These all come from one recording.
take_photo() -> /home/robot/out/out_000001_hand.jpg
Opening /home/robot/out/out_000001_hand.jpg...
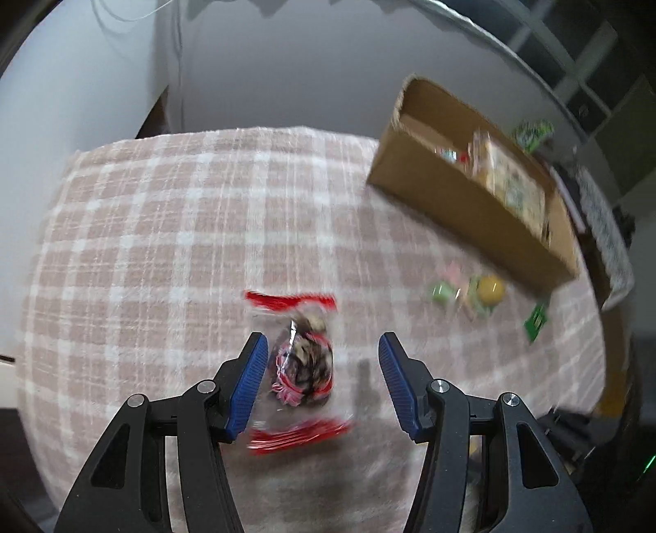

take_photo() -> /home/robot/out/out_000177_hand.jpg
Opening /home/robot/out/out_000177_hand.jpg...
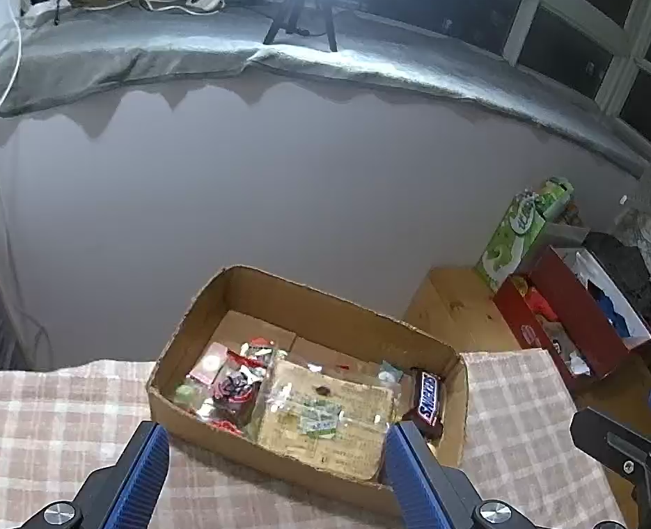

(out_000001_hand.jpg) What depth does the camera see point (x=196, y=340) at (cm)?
12.9 cm.
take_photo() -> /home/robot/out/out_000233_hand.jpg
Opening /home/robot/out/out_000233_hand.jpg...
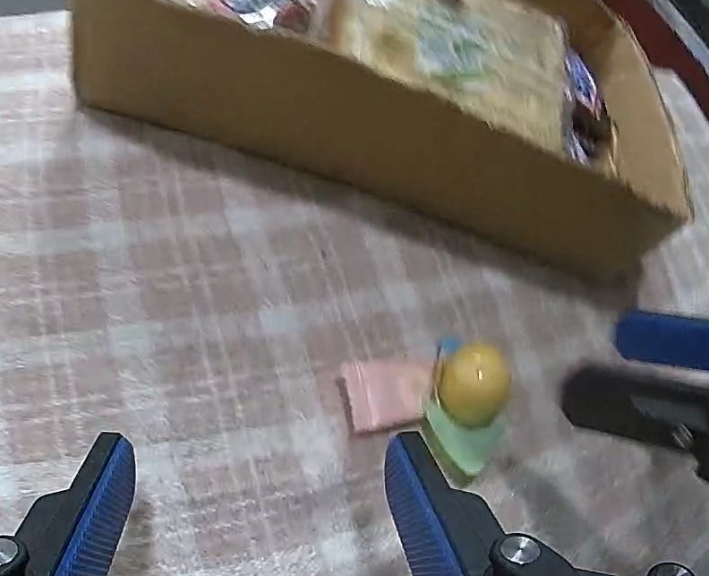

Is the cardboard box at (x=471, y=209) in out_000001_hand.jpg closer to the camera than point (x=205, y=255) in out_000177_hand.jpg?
Yes.
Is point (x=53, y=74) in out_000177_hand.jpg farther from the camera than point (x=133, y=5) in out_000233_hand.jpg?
Yes.
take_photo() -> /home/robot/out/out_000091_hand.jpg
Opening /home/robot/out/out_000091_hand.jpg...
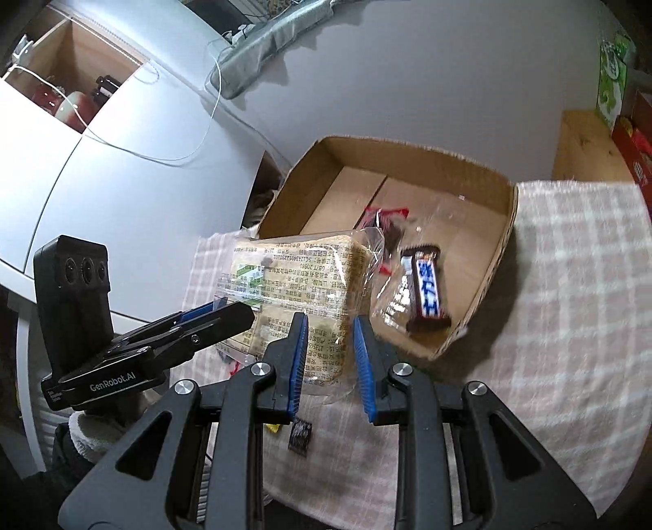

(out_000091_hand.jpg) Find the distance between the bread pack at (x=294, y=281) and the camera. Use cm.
13.7 cm.
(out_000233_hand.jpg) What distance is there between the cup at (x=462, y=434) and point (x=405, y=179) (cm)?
9.4 cm.
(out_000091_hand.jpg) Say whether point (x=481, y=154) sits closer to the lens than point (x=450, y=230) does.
No.
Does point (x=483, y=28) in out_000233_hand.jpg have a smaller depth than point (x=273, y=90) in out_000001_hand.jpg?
Yes.
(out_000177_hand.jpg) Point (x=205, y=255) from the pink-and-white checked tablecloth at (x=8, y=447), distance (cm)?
58.6 cm.
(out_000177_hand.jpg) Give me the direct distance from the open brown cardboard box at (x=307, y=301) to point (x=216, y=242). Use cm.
44.0 cm.
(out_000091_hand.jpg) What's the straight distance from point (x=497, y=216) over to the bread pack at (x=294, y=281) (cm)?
20.9 cm.
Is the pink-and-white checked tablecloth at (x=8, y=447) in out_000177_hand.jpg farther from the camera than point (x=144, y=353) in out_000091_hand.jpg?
Yes.
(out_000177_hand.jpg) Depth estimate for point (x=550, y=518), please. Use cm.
34.8 cm.
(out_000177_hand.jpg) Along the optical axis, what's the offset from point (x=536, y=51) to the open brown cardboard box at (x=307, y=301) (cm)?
-106.7 cm.
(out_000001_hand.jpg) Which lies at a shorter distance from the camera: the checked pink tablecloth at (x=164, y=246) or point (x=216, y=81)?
The checked pink tablecloth at (x=164, y=246).
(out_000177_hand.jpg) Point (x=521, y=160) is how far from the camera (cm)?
86.8 cm.
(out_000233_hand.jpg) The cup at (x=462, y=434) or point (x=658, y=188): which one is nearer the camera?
The cup at (x=462, y=434).
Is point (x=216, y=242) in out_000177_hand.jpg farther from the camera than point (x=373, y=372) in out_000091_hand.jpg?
Yes.
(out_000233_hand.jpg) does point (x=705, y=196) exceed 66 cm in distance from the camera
No.
